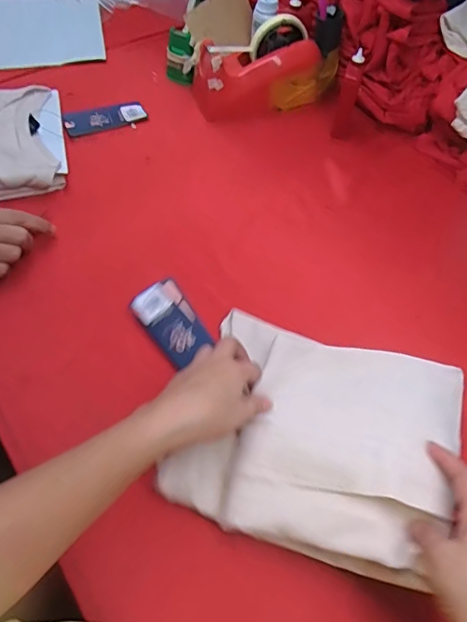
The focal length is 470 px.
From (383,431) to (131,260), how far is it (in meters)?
0.333

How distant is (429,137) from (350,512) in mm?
571

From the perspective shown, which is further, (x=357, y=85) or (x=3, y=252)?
(x=357, y=85)

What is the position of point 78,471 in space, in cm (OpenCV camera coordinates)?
(-11.3, 11.7, 34.3)

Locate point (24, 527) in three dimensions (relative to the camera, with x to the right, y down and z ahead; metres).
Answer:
(-0.144, 0.149, 0.324)

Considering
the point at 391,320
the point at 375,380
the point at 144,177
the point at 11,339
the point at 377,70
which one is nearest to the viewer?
the point at 375,380

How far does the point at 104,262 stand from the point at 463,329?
431 millimetres

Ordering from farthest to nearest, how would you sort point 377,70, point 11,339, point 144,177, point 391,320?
point 377,70 > point 144,177 > point 391,320 > point 11,339

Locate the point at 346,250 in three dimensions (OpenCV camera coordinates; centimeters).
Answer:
(14.6, -7.8, 60.5)

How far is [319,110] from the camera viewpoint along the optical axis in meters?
0.750

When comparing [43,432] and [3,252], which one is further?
[3,252]

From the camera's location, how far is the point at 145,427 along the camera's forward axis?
1.190 ft

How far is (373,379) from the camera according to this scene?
45.8cm

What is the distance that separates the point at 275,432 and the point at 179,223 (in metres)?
0.294

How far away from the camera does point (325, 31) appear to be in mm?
716

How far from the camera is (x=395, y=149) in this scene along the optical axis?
2.291ft

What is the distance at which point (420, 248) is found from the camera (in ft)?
2.007

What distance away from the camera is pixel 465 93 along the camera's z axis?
61.1cm

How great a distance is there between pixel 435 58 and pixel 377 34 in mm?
88

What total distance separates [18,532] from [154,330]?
9.40 inches

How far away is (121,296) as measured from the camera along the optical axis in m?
0.531

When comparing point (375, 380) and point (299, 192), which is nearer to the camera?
point (375, 380)

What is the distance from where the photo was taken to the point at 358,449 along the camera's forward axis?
1.367 ft
